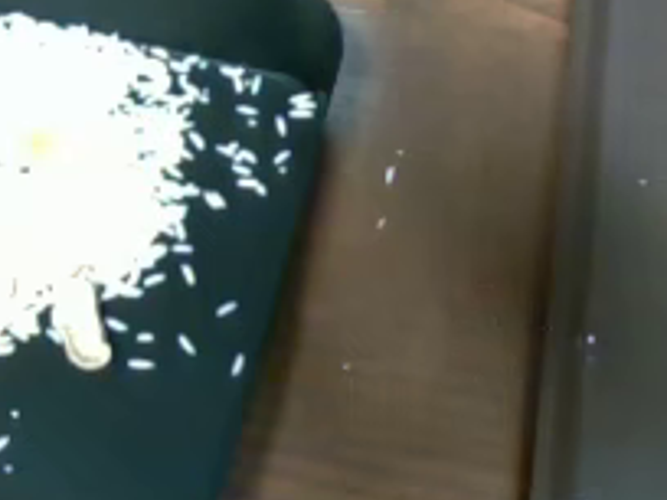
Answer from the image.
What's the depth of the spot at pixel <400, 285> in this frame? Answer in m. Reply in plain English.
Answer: I'd estimate 0.333 m.
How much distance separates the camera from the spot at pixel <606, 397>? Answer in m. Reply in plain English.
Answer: The camera is 0.312 m from the spot at pixel <606, 397>.
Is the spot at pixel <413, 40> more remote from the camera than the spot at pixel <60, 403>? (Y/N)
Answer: Y
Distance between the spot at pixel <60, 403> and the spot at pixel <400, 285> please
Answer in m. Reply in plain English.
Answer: Around 0.103 m, point to point.
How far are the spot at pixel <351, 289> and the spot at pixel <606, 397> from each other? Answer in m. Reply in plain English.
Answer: Around 0.085 m, point to point.
